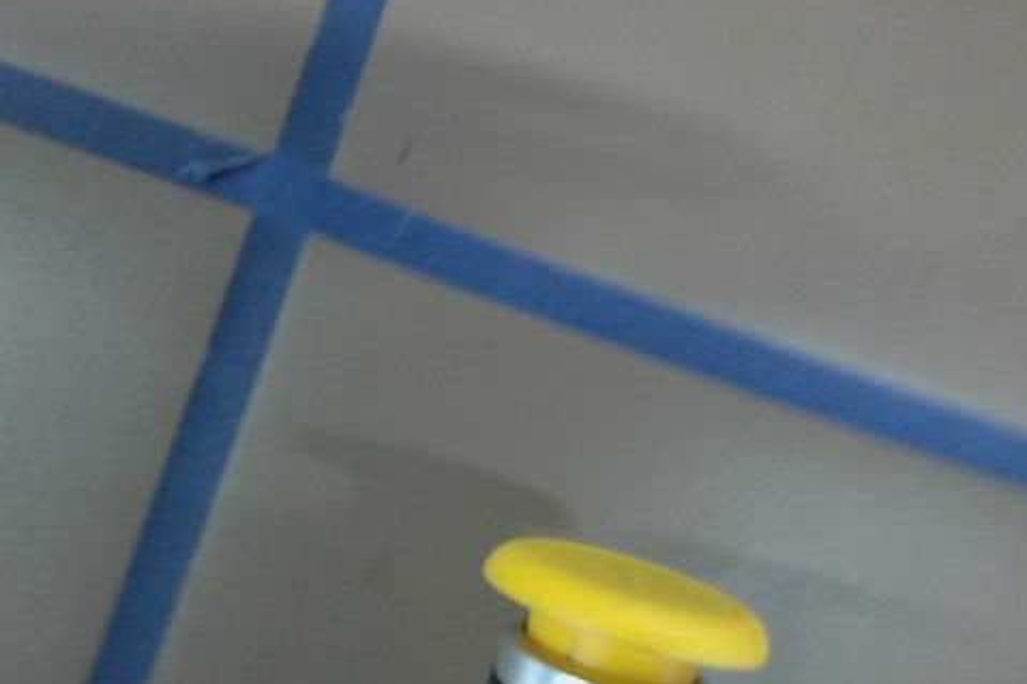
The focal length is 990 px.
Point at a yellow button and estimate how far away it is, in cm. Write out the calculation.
Pixel: (618, 620)
Endpoints: (486, 569), (742, 668)
Span in the image = √((742 - 486)² + (668 - 569)²) = 274 px
Physical span ≈ 3.7 cm
Distance = focal length · physical span / span in the image = 990 · 3.7 / 274 = 13.4 cm
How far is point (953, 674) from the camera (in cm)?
18.5
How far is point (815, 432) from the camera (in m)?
0.183
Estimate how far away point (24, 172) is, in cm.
17.3
